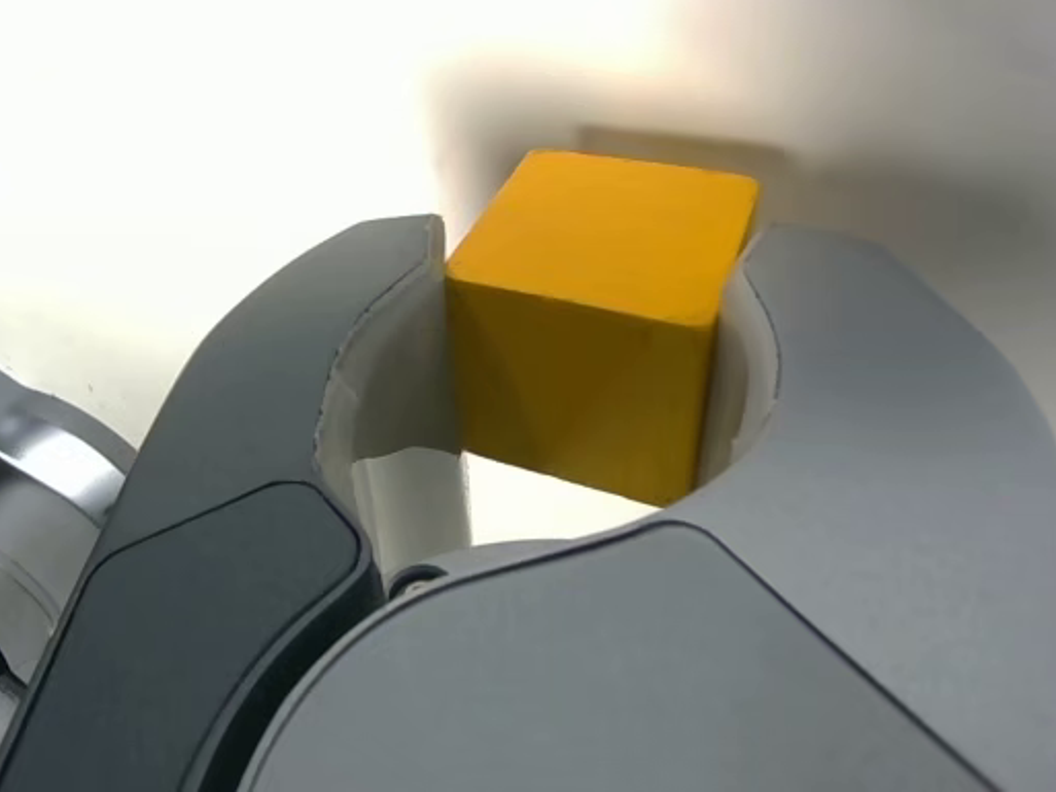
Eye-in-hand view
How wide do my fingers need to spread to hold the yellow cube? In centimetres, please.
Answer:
About 3.5 centimetres
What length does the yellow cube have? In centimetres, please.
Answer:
About 5.0 centimetres
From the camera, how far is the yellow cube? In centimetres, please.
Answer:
About 10.2 centimetres
